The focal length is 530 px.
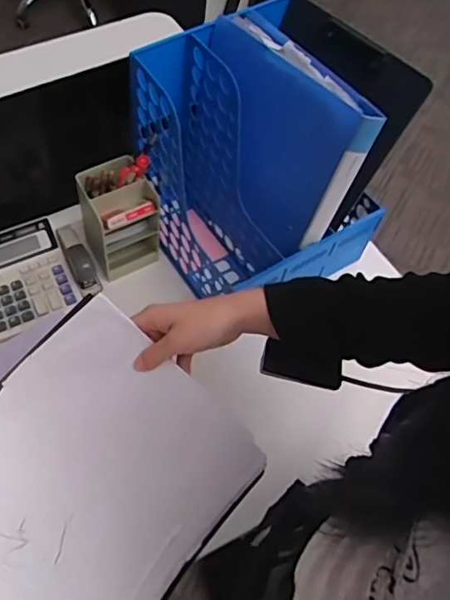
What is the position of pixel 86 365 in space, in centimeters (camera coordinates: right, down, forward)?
(-12.7, 5.9, 47.5)

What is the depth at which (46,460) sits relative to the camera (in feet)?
1.499

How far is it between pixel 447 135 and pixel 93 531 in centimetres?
199.4

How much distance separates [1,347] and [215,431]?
0.338m

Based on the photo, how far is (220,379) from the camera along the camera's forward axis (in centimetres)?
61.0

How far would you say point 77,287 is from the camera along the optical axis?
0.745 m

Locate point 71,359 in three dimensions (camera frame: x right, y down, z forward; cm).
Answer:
(-13.9, 5.3, 46.9)

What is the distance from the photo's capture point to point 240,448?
0.507 m

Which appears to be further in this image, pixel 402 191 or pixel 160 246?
pixel 402 191

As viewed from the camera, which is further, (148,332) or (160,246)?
(160,246)

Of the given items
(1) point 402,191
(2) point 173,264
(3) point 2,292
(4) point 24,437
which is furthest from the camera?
(1) point 402,191

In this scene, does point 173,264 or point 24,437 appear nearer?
point 24,437

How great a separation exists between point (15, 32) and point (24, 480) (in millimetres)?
2172

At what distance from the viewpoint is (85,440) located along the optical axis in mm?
473

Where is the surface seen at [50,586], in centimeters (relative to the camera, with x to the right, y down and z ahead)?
(-13.9, 22.3, 42.7)

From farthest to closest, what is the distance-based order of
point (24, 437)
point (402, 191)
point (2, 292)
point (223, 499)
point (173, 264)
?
point (402, 191)
point (173, 264)
point (2, 292)
point (223, 499)
point (24, 437)

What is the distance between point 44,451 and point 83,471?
38mm

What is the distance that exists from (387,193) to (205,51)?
4.490 ft

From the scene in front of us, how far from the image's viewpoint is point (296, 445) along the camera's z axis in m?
0.616

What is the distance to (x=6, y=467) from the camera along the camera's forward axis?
1.441 ft

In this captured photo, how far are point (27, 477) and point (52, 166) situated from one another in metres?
0.525

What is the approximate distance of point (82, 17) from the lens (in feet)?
6.892

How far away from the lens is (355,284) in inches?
19.01
